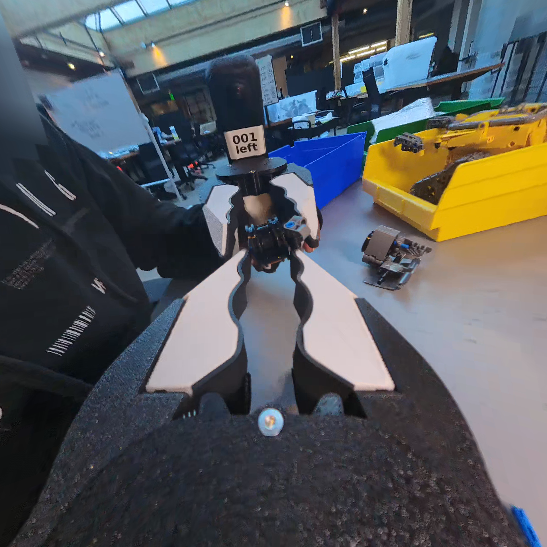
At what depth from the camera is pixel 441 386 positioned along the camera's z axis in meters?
0.063

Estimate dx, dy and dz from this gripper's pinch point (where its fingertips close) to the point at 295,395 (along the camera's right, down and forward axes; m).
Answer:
(0.018, 0.114, 0.035)

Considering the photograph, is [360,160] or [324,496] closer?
[324,496]

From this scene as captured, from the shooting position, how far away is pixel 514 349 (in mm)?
182

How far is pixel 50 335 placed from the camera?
0.176 metres

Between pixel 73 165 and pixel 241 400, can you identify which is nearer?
pixel 241 400

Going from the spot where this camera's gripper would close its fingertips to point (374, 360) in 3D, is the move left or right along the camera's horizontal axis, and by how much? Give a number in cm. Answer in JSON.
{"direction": "right", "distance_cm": 3.1}

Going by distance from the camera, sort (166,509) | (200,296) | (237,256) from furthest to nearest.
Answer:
(237,256) > (200,296) > (166,509)

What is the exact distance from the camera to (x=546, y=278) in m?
0.229

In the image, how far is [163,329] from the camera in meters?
0.079

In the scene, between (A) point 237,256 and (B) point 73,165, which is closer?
(A) point 237,256

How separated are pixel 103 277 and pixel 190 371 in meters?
0.229

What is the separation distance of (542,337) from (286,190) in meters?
0.237

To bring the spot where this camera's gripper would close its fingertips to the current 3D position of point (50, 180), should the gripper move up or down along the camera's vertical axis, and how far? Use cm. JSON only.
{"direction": "up", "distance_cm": 8.0}

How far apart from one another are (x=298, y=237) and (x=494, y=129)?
0.354m

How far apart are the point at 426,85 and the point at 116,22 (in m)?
6.491

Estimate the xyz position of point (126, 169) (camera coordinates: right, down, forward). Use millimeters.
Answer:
(-2015, -1424, 3148)

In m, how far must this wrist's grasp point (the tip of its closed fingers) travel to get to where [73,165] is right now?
0.296

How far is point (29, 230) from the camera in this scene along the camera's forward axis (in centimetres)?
18.9

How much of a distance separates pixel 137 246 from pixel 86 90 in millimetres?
3040

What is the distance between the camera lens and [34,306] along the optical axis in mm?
174

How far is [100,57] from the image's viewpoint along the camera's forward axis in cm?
498.8

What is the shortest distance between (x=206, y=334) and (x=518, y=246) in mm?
375

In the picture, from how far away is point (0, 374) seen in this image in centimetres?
14.1

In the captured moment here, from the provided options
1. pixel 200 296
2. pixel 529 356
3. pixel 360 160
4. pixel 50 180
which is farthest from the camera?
pixel 360 160

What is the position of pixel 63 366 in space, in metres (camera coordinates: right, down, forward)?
(-0.163, 0.072, 0.178)

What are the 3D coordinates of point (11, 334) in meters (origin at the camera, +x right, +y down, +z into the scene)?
(-0.180, 0.042, 0.158)
